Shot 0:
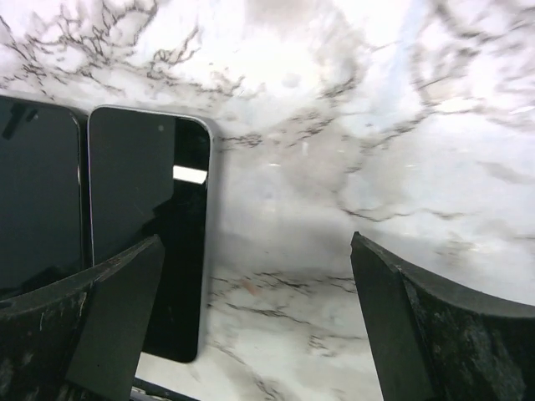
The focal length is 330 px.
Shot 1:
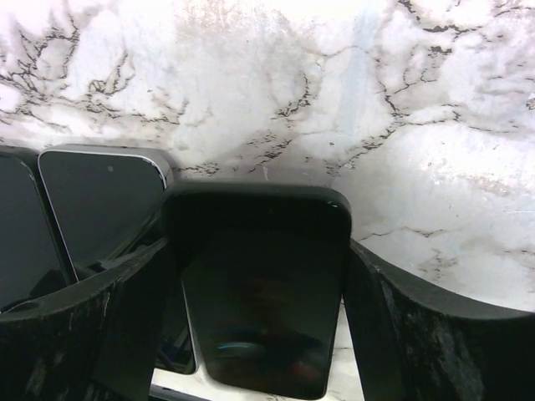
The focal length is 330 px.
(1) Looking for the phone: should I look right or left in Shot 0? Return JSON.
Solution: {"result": "left"}
